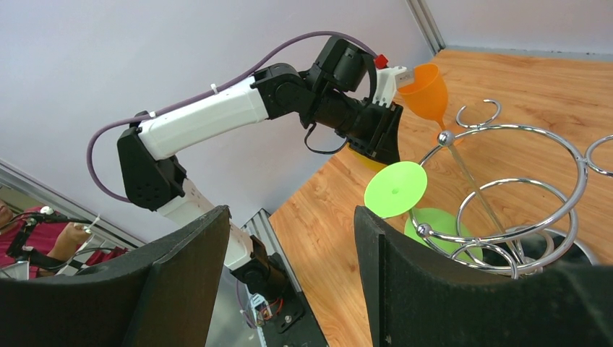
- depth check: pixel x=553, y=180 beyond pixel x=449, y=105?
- No
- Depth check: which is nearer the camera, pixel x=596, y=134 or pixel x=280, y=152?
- Pixel x=596, y=134
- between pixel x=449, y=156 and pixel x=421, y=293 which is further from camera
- Pixel x=449, y=156
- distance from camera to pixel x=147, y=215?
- 845 millimetres
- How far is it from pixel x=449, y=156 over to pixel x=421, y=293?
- 635 millimetres
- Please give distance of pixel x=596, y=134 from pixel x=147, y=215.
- 973 millimetres
